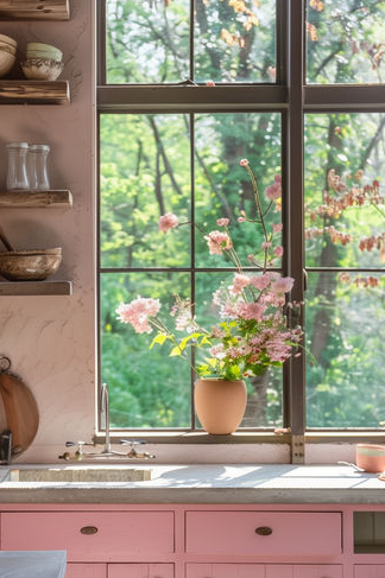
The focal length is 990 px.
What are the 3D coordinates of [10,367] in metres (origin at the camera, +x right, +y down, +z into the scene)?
(-0.76, 0.33, 4.10)

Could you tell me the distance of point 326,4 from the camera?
446 cm

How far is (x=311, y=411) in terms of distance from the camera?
442 centimetres

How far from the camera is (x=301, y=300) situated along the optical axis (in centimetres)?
422

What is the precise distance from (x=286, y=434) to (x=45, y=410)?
103 cm

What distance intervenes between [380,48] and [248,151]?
1.05 metres

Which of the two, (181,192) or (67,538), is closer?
(67,538)

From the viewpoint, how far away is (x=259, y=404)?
442cm

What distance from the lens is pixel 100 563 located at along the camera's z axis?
348cm

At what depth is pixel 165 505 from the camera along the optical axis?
3.50 meters

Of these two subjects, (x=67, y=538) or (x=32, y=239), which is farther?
(x=32, y=239)

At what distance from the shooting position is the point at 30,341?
4110mm

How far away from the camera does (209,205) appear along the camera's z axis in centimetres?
615

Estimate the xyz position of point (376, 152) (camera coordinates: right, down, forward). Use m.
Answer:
(0.84, -0.62, 4.55)

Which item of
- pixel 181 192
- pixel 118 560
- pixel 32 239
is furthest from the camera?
pixel 181 192

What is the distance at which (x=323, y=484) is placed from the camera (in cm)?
355

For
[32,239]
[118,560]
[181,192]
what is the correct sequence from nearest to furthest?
1. [118,560]
2. [32,239]
3. [181,192]

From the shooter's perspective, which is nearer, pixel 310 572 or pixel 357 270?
pixel 310 572

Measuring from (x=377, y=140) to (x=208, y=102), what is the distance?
2.75 feet

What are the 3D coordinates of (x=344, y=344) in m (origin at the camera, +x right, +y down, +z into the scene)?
(0.81, 0.30, 5.32)

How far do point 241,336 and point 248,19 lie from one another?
1.45m

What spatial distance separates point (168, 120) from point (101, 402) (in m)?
2.63

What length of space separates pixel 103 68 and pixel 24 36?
0.37 meters
